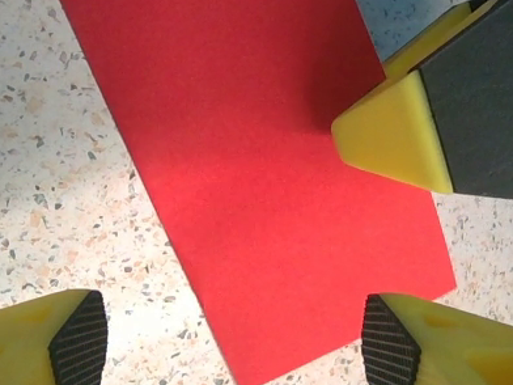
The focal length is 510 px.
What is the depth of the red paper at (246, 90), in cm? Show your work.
Real size ≈ 9.5 cm
Endpoints: (127, 144), (368, 36)
Size in pixels = √((368 − 127)² + (144 − 36)²) = 264 px
Distance = focal length × real size / size in pixels = 510 × 9.5 / 264 = 18.4 cm
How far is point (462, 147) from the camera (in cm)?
13.3
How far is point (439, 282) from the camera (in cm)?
20.5
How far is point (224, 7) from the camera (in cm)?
17.3
